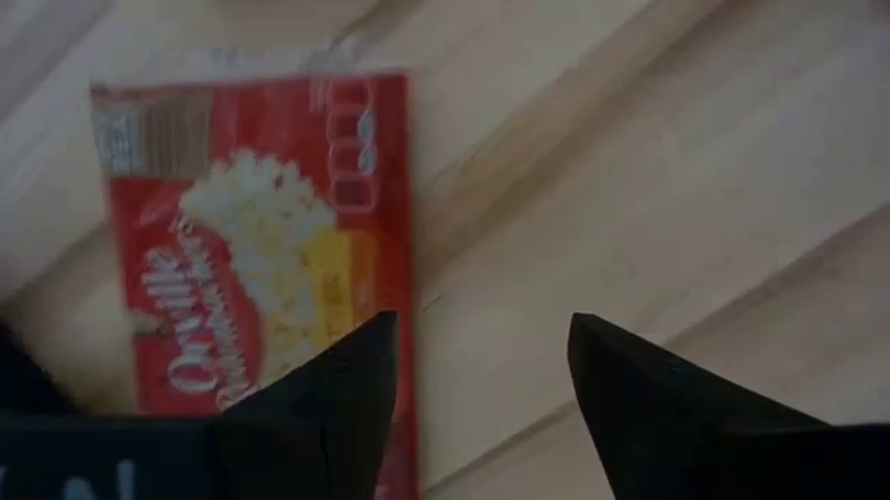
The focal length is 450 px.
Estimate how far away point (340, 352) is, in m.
0.08
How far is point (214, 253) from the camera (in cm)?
15.2
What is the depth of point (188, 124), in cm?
14.7
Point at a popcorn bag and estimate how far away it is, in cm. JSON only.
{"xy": [255, 165], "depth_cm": 14.5}
